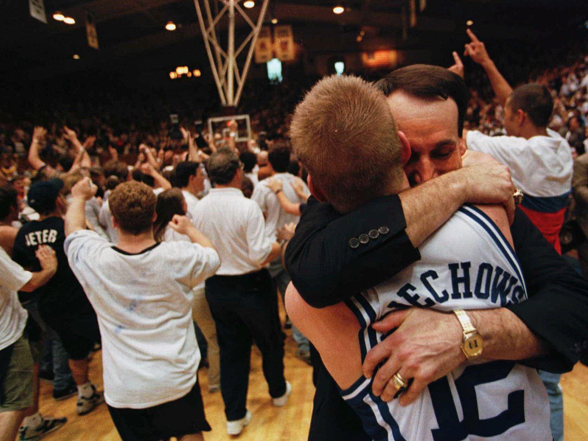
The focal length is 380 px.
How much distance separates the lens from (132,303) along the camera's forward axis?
207cm

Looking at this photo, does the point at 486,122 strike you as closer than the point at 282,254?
No

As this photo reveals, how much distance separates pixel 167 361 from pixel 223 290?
935 mm

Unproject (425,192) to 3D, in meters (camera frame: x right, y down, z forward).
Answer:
(0.27, -0.06, 0.79)

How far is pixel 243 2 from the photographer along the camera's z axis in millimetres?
9790

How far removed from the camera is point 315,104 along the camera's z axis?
2.59 ft

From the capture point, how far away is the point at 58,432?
3212 millimetres

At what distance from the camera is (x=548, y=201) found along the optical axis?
7.91ft

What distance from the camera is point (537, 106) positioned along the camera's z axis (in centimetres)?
233

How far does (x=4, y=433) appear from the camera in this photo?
2519 mm

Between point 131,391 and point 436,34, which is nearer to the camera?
point 131,391

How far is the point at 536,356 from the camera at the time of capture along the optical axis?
2.78 ft

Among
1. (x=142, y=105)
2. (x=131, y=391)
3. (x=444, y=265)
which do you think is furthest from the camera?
(x=142, y=105)

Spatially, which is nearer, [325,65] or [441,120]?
[441,120]

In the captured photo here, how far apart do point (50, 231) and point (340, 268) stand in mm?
3051

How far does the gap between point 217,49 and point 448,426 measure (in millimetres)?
8988

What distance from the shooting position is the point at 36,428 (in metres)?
3.11

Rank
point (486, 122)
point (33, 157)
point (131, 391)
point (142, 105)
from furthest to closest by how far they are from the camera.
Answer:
point (142, 105), point (486, 122), point (33, 157), point (131, 391)

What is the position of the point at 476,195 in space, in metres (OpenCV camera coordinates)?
(0.40, -0.05, 0.83)

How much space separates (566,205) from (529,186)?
359mm

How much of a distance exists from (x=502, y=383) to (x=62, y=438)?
3.56 m

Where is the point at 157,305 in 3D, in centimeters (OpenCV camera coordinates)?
(-74, 46, 212)

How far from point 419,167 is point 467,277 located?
376 millimetres
